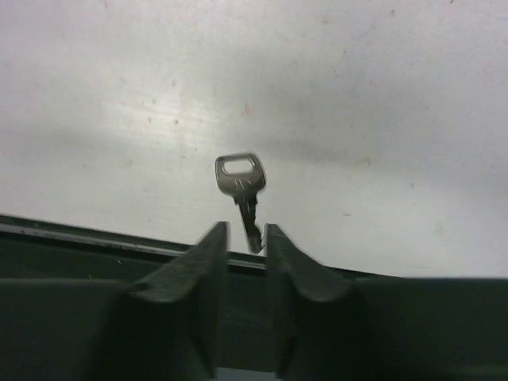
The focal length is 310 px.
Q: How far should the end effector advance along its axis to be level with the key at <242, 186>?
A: 0.3 in
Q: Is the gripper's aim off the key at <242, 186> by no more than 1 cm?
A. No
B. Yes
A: A. No
